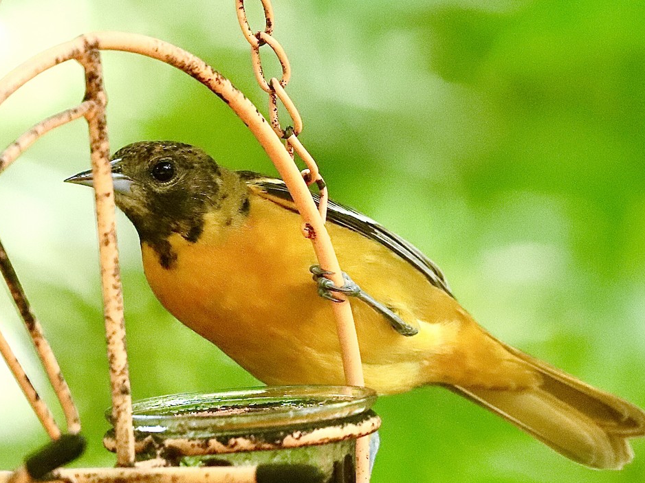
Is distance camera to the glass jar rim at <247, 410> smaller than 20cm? nope
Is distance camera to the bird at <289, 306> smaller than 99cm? yep
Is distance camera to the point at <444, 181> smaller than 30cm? nope
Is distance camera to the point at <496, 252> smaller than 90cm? yep
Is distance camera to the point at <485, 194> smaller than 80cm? yep
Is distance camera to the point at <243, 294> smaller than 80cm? yep
